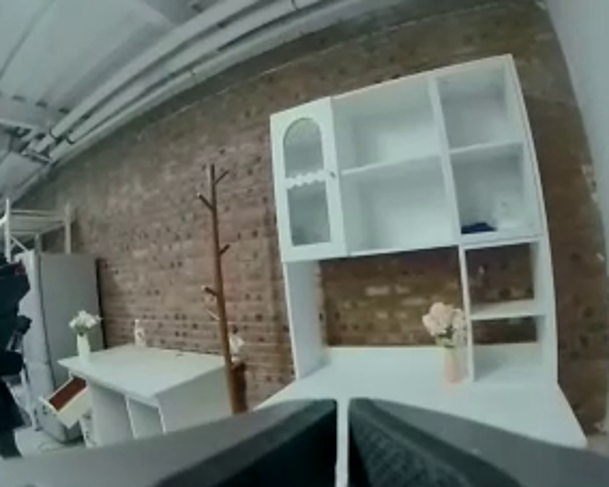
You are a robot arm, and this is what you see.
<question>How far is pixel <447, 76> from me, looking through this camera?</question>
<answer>The distance between the camera and pixel <447, 76> comes out to 3.4 feet.</answer>
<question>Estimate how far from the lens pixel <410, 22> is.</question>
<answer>Along the camera's viewing axis, pixel <410, 22> is 4.6 feet out.</answer>
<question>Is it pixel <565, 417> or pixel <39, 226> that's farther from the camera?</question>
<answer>Between pixel <565, 417> and pixel <39, 226>, the one lying at greater depth is pixel <39, 226>.</answer>
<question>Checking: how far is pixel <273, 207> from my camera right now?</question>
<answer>Looking through the camera, pixel <273, 207> is about 5.8 feet away.</answer>
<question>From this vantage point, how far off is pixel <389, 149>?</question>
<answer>The range from the camera to pixel <389, 149> is 4.5 feet.</answer>
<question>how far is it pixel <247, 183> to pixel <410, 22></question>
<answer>In the real scene, pixel <247, 183> and pixel <410, 22> are separated by 4.1 feet, point to point.</answer>
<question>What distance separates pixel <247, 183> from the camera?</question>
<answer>Pixel <247, 183> is at a depth of 6.1 feet.</answer>
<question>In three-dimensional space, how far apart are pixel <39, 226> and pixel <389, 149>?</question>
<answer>A string stretched from pixel <39, 226> to pixel <389, 149> would measure 12.2 feet.</answer>
